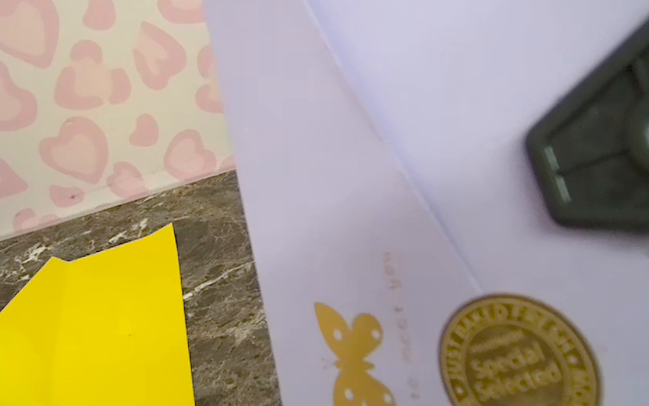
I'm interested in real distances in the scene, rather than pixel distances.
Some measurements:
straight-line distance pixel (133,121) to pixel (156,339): 0.241 m
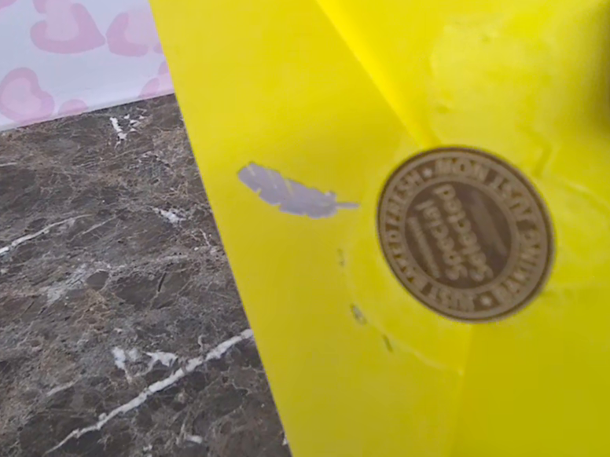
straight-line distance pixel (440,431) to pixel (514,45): 0.049 m
